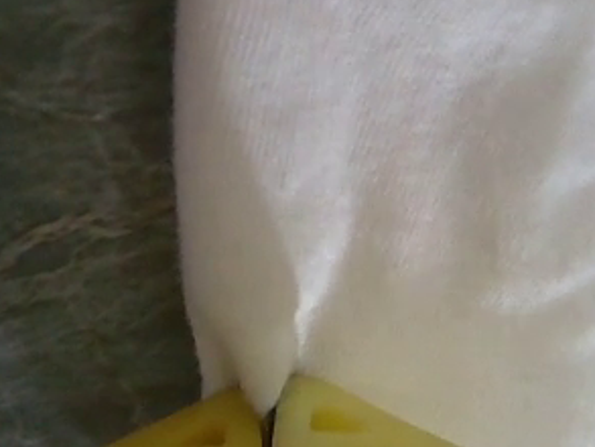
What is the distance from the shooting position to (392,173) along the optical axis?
0.080 m

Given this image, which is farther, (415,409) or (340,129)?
(415,409)

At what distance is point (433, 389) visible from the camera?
100 millimetres

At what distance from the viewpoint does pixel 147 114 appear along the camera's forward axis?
0.070 metres

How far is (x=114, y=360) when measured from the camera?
0.088 metres

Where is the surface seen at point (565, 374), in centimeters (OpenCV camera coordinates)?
(3.4, 1.9, 10.7)

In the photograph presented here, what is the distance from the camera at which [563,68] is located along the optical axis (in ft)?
0.258

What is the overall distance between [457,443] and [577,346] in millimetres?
20

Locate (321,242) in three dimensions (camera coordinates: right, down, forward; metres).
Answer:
(0.002, 0.002, 0.082)

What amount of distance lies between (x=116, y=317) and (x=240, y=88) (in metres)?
0.030

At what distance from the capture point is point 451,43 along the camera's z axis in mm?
73

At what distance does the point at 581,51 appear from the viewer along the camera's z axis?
0.078 meters

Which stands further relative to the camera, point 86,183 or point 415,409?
point 415,409

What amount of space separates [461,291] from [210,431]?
32 millimetres

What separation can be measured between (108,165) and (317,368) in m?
0.034

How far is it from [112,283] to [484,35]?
4.4cm

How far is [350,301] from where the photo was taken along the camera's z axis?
87 mm

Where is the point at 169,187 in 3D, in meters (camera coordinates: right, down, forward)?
(-0.012, -0.003, 0.076)

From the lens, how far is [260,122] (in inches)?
2.79

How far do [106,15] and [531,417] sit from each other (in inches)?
3.07
